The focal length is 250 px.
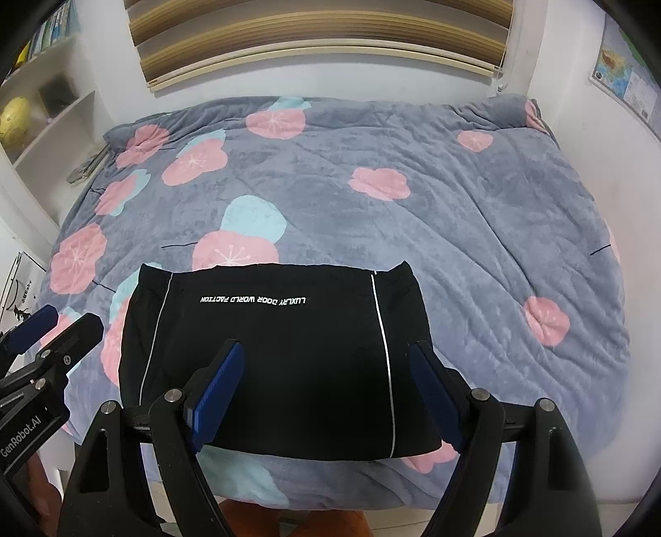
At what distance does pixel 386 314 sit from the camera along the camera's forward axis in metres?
0.396

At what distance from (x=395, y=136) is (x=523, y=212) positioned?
42.7 cm

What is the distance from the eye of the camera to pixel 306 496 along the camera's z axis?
0.951 feet

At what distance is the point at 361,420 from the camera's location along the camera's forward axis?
0.312 m

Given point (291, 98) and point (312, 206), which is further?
point (291, 98)

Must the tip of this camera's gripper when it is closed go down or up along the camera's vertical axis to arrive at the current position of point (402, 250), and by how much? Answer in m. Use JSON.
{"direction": "up", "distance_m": 0.088}

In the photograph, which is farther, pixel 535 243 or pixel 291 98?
pixel 291 98

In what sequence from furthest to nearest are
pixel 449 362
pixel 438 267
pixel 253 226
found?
pixel 253 226 > pixel 438 267 > pixel 449 362

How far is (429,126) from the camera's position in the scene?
67.1 cm

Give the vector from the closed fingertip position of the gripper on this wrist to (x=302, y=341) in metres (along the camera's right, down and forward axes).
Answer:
(-0.041, 0.062, 0.250)

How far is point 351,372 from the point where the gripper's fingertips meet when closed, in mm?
246

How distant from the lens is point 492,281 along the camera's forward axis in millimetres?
425

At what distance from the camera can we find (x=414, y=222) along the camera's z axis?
0.521 meters

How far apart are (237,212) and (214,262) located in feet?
0.468

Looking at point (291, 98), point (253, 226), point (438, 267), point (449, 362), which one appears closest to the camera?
point (449, 362)

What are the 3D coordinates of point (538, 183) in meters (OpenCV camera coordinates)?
(0.539, -0.239, 0.459)

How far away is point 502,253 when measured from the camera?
456 millimetres

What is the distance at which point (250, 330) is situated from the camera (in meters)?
0.390

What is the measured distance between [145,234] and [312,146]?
54.1cm

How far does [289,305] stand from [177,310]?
21.2 cm

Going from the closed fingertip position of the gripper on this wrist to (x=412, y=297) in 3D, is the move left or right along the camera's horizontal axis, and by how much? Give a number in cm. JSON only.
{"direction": "right", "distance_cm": 13.8}

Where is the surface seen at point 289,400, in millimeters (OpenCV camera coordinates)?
(-56, 177, 333)

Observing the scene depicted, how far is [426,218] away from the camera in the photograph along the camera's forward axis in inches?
20.37

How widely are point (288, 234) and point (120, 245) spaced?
496 mm

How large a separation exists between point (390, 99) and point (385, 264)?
692 mm

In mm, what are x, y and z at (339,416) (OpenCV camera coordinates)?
(15, 193, 318)

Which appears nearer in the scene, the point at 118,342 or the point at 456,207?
the point at 118,342
